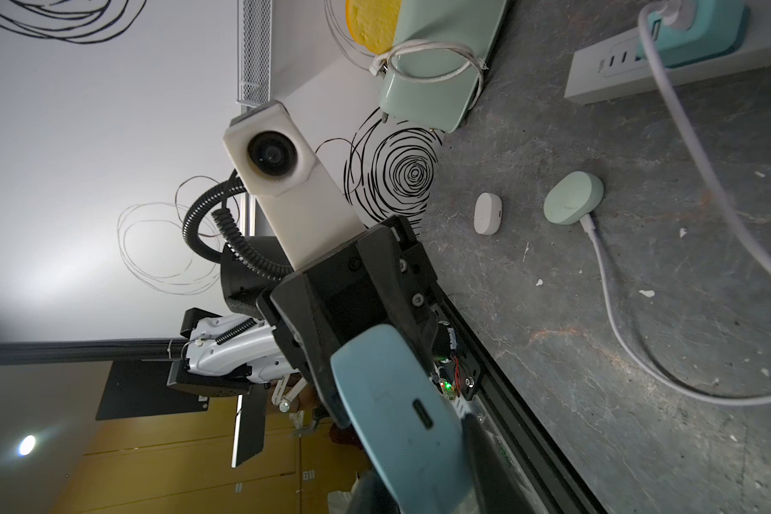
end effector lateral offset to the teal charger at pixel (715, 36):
211 millimetres to the right
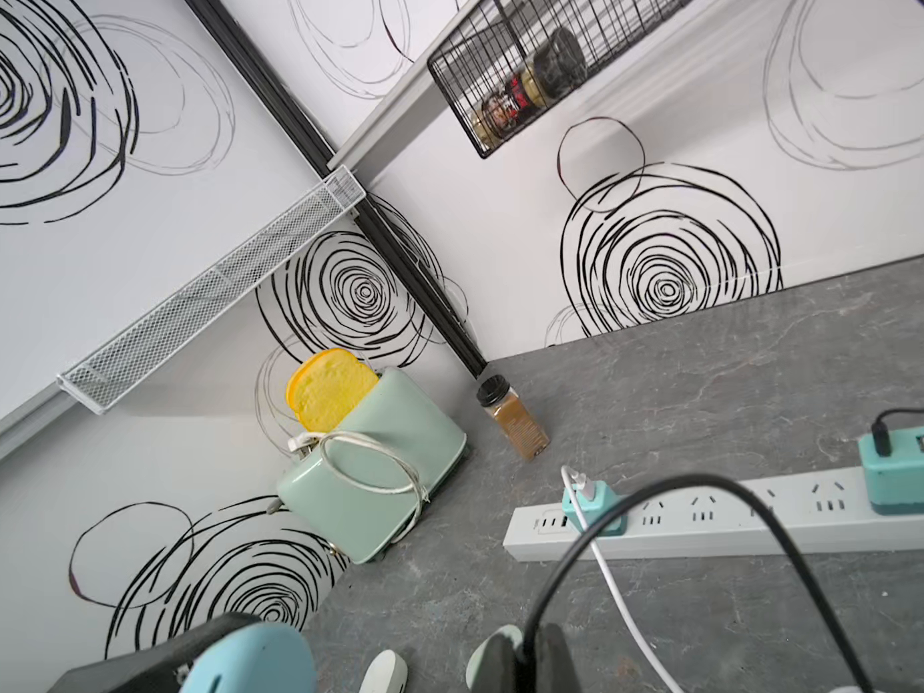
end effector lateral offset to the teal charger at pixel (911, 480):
234 millimetres to the right
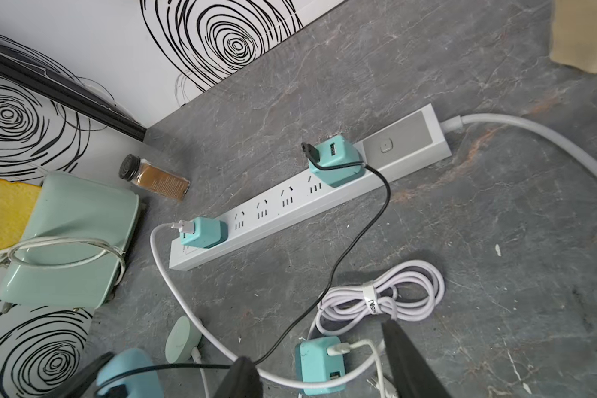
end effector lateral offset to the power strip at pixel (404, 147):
82 millimetres to the right
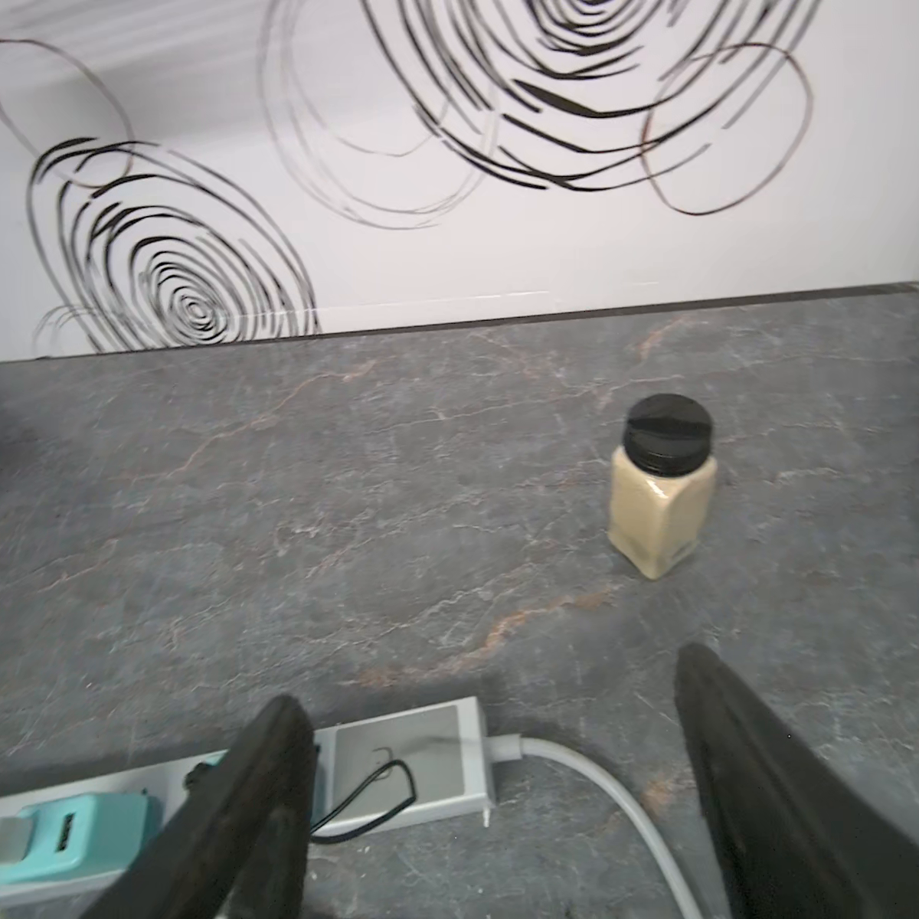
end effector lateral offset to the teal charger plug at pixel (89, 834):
190 millimetres to the left
